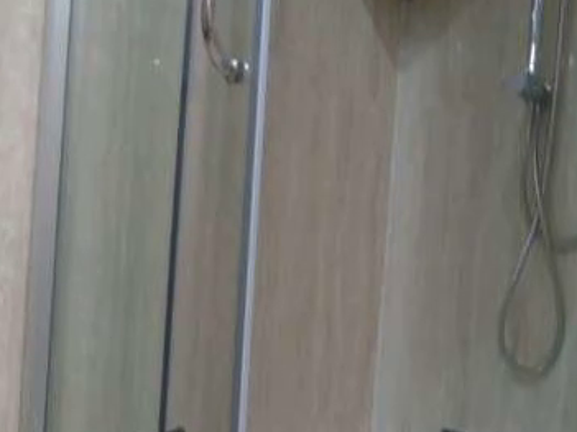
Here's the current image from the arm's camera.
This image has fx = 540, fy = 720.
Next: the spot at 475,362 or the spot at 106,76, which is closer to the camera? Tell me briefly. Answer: The spot at 106,76, I think.
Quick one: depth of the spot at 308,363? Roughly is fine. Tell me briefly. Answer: Maybe 127 cm.
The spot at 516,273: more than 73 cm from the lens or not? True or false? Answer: True.
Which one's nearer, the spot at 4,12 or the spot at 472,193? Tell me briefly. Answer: Looks like the spot at 4,12.
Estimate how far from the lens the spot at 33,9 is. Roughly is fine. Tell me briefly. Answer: Maybe 86 cm.
